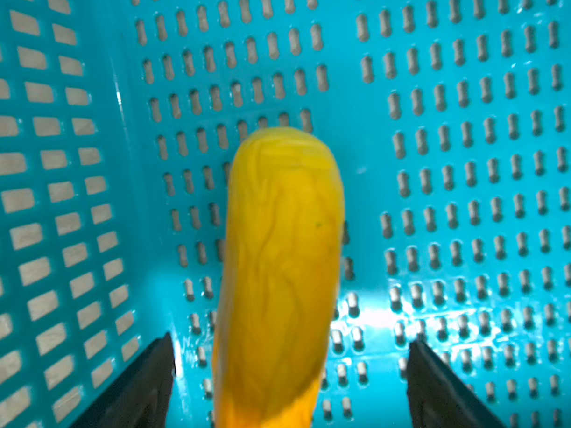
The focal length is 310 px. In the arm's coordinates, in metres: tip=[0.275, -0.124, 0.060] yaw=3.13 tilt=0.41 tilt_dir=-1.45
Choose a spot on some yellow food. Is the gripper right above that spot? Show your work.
Yellow food: at (285, 191)
Going straight down, the gripper lands at: (286, 361)
Gap right in the picture ≈ 0.000 m
Gap up in the picture ≈ 0.048 m
Picture right, in the arm's axes = (cos(yaw), sin(yaw)) = (cos(3.13), sin(3.13)) = (-1.000, 0.012)
Picture up, in the arm's axes = (-sin(yaw), cos(yaw)) = (-0.012, -1.000)
Move = gap right · picture right + gap up · picture up = 0.000 · (-1.000, 0.012) + 0.048 · (-0.012, -1.000) = (-0.001, -0.048) m
Target = tip + move = (0.275, -0.124) + (-0.001, -0.048) = (0.274, -0.172) m
Distance to move = √((-0.001)² + (-0.048)²) = 0.048 m
Lined up (within 0.02 m)? 0.048 ≥ 0.02, so no
